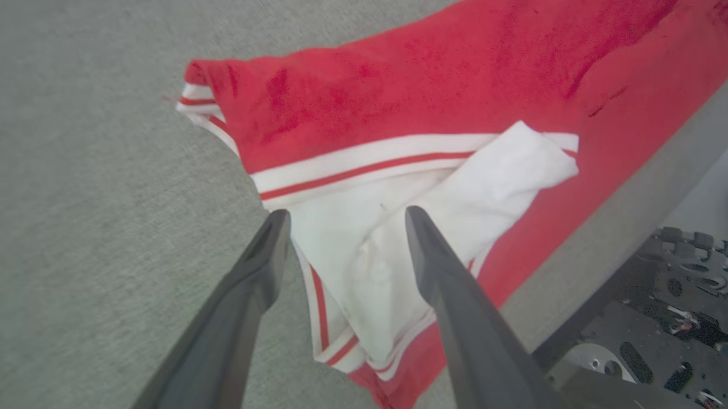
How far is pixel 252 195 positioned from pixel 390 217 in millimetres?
70

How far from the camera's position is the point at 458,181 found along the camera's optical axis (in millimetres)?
148

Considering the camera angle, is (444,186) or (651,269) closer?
(444,186)

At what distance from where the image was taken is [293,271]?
0.487ft

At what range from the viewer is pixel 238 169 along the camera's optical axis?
6.00 inches

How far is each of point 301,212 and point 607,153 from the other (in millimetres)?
191

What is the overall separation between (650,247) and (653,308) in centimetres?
8.7

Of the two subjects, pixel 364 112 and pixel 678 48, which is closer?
pixel 364 112

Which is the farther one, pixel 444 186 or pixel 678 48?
pixel 678 48

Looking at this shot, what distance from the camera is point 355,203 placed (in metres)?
0.150

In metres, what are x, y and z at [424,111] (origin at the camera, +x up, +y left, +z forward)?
(0.052, -0.034, 0.164)

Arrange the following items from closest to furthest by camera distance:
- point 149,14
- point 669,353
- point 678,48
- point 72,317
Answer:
point 72,317 < point 149,14 < point 678,48 < point 669,353

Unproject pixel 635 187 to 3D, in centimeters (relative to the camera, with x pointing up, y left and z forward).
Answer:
(1.2, -18.7, 19.9)

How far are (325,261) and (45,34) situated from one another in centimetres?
21.6

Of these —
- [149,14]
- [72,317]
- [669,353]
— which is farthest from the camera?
[669,353]

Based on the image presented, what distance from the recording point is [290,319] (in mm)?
145

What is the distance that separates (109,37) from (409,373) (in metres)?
0.248

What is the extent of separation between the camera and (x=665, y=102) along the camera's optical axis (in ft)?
0.636

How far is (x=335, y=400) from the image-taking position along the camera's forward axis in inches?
5.69

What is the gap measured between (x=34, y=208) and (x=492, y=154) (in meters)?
0.229

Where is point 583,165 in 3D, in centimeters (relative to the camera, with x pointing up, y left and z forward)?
(2.4, -13.5, 17.9)

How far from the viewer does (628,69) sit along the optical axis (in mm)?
187

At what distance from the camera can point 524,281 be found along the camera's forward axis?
6.88 inches
